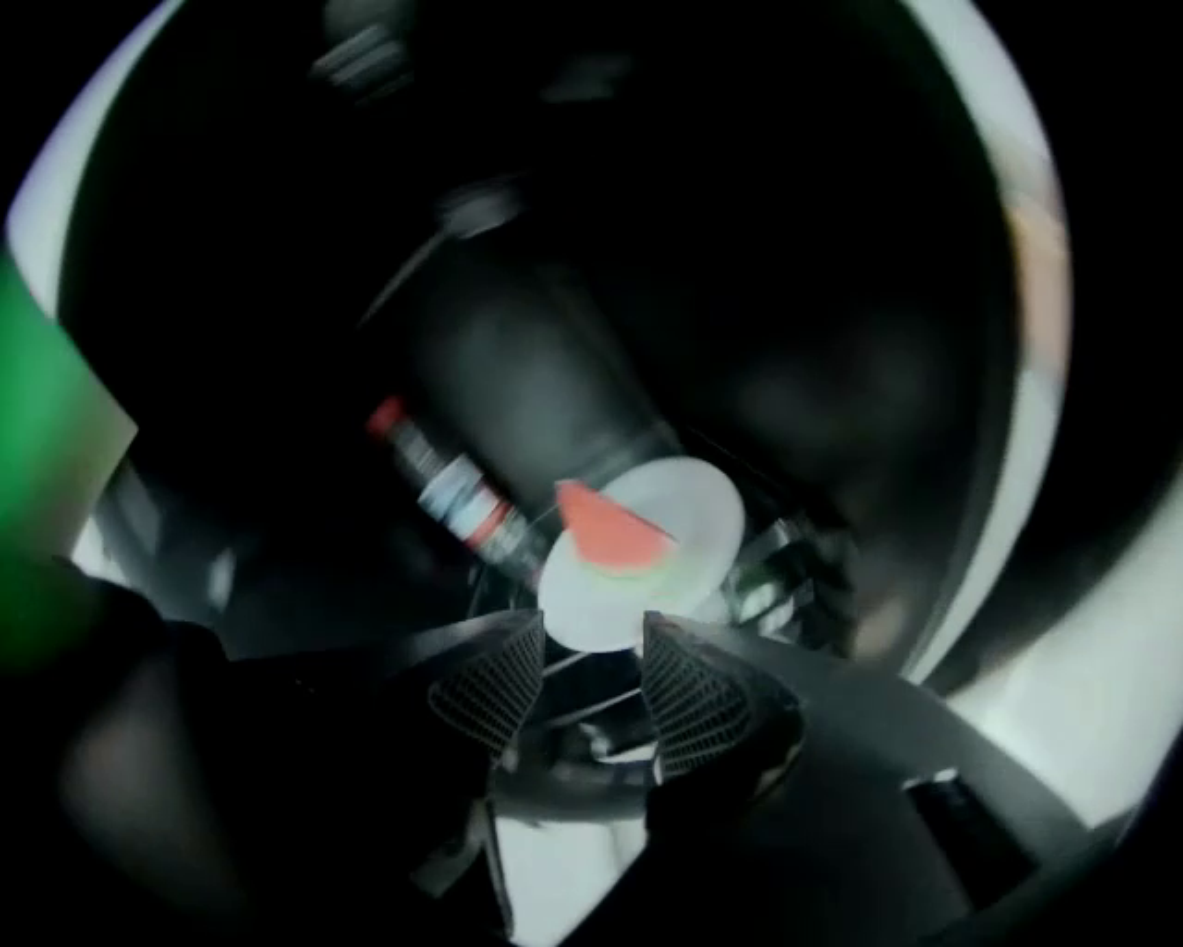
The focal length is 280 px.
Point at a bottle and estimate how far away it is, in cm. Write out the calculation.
Position in the image: (457, 498)
Edges: (435, 518), (481, 472)
Size in pixels = √((481 − 435)² + (518 − 472)²) = 65 px
Physical size ≈ 7.1 cm
Depth = focal length × physical size / size in pixels = 280 × 7.1 / 65 = 30.6 cm
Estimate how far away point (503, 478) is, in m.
0.34
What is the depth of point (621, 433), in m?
0.33
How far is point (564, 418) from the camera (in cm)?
32.0
